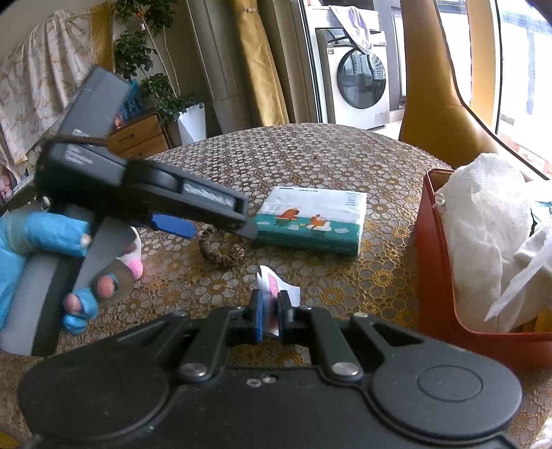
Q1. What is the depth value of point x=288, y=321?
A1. about 0.095 metres

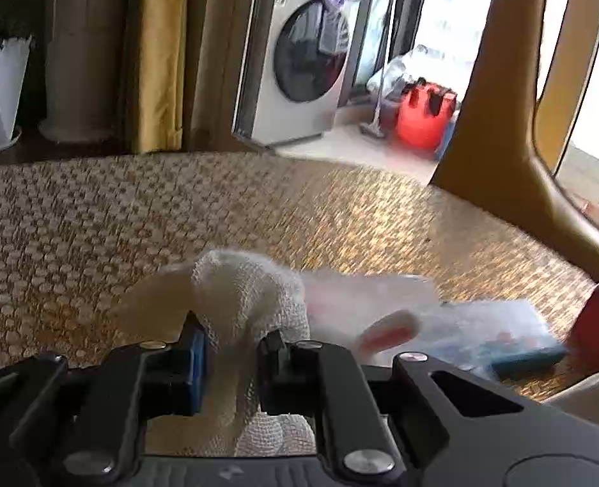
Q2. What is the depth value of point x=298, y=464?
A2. about 0.062 metres

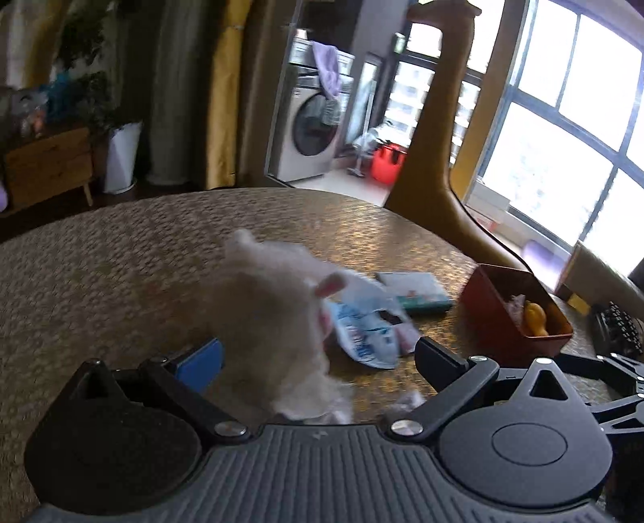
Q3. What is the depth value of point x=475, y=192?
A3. about 2.115 metres

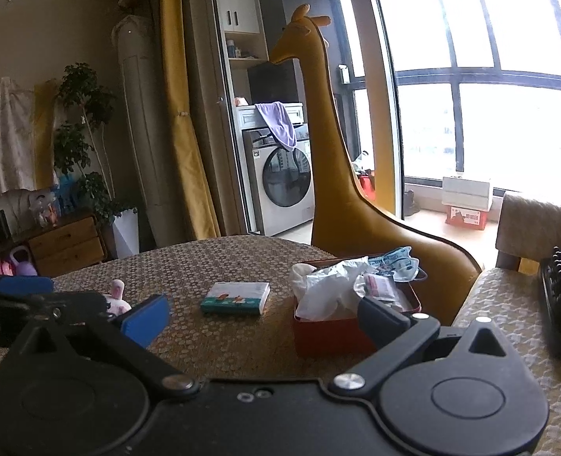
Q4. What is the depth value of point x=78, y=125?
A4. about 1.537 metres

